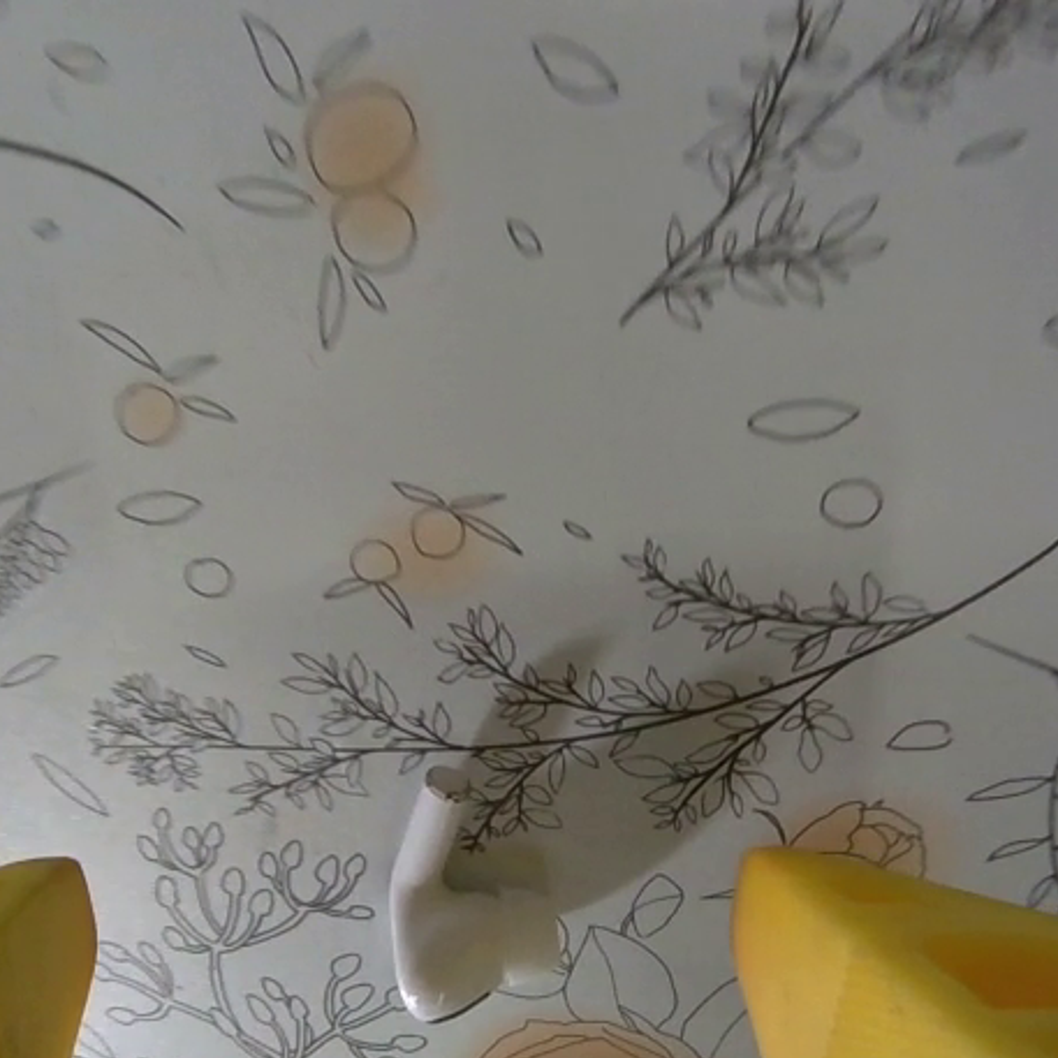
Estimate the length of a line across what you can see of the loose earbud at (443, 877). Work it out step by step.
Actual size ~ 2.5 cm
Opposite edges: (413, 810), (494, 990)
Size in pixels = sqrt((494 - 413)**2 + (990 - 810)**2) = 197 px
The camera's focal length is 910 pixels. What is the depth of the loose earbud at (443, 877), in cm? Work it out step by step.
Distance from the camera = focal length * actual size / size in pixels = 910 * 2.5 / 197 = 11.5 cm
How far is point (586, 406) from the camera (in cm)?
10.5
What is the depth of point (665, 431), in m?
0.104
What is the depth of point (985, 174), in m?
0.091
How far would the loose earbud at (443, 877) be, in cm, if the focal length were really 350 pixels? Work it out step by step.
Distance from the camera = focal length * actual size / size in pixels = 350 * 2.5 / 197 = 4.4 cm
